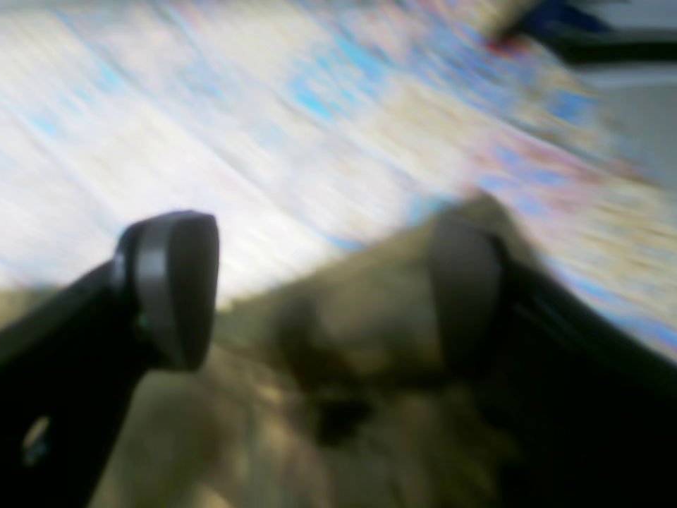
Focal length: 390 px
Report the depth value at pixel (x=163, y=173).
about 0.294 m

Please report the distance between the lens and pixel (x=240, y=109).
about 0.325 m

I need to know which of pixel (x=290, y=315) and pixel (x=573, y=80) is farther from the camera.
pixel (x=573, y=80)

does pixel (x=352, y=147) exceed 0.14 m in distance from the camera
yes

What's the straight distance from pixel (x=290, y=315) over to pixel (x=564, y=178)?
about 0.208 m

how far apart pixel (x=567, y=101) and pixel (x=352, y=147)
about 0.169 m

